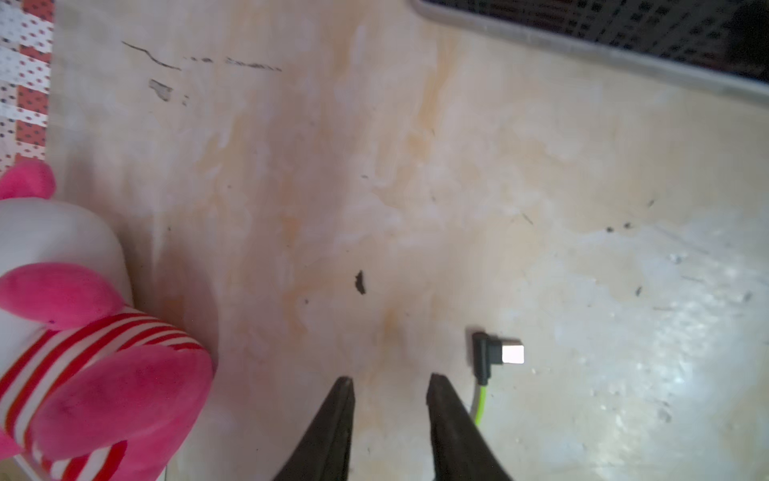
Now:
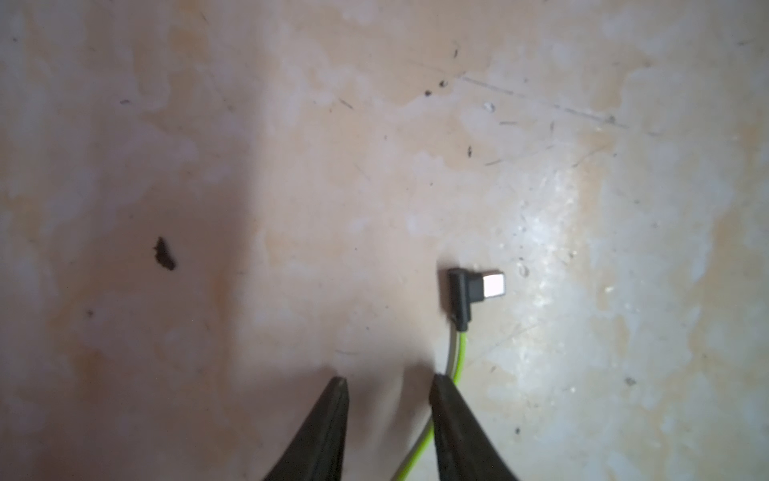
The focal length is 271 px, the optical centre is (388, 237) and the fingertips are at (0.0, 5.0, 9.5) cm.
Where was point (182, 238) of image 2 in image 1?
[374, 276]
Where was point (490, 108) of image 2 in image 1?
[675, 260]
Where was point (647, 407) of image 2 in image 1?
out of view
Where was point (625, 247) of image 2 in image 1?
out of view
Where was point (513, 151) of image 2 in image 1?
[691, 305]
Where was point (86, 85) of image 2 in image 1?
[344, 160]
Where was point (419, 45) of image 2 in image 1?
[614, 188]
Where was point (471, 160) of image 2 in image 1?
[638, 299]
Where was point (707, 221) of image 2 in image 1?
out of view
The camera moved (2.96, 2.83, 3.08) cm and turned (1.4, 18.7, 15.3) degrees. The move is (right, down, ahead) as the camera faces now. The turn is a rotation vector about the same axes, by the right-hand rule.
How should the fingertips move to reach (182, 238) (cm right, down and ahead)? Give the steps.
Match in image 1: (374, 276)
Lens distortion: small
Without the rotation = (374, 276) rotated by (-1.4, -18.7, -15.3) degrees = (294, 300)
Shift in x = 294 - 182 = 112 px
Pixels from centre = 294 - 388 = -94 px
Depth = (focal length * move right - pixels from centre * move ahead) / shift = (271 * 2.96 - (-94) * 3.08) / 112 = (802.16 - (-289.52)) / 112 = 1091.68 / 112 = 9.7 cm
Right of the camera = (x - centre x) * depth / focal length = (182 - 388) * 9.7 / 271 = -7.4 cm
Down from the camera = (y - centre y) * depth / focal length = (238 - 237) * 9.7 / 271 = 0.0 cm
From the fingertips = (right, down, depth) - fingertips = (-7.4, 0.0, 9.7) - (0.0, 5.0, 9.5) = (-7.4, -5.0, 0.2) cm
Between the fingers? no
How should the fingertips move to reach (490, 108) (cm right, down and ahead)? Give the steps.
Match in image 1: (675, 260)
Lens distortion: small, but non-square pixels can throw off triangulation
Depth ≈ 9.1 cm
Right of the camera ≈ 3.4 cm
Down from the camera ≈ -4.0 cm
From the fingertips = (right, down, depth) - fingertips = (3.4, -4.0, 9.1) - (0.0, 5.0, 9.5) = (3.4, -9.0, -0.4) cm
Between the fingers? no
